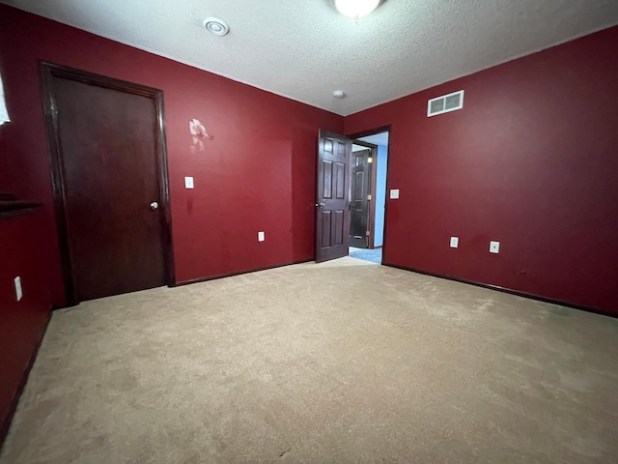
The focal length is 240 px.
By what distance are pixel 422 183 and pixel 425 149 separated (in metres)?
0.43

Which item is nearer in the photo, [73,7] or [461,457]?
[461,457]

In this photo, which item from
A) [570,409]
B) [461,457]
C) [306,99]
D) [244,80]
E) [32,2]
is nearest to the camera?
[461,457]

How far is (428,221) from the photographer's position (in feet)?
10.1

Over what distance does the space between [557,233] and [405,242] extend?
4.86 ft

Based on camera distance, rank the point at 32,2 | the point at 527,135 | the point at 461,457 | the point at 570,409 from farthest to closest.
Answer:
the point at 527,135
the point at 32,2
the point at 570,409
the point at 461,457

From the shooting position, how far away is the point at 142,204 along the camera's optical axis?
8.00 ft

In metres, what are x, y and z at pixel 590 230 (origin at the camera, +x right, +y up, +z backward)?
(2.46, 0.01, -2.07)

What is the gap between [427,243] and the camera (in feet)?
10.2

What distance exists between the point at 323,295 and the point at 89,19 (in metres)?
3.07

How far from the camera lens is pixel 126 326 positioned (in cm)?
179

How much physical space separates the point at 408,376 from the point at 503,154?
97.0 inches

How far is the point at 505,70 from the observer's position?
2.39m

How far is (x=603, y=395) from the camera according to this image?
1.17m

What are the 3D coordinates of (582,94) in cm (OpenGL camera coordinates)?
(236, 118, -204)

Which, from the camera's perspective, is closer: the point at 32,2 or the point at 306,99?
the point at 32,2

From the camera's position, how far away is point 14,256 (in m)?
1.40

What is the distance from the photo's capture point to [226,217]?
2.93 m

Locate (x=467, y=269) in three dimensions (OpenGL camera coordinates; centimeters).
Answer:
(185, -43, -276)

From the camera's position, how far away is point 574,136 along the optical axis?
6.88 feet

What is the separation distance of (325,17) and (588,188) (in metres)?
2.65

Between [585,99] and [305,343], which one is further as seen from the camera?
[585,99]

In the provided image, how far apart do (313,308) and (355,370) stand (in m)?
0.81
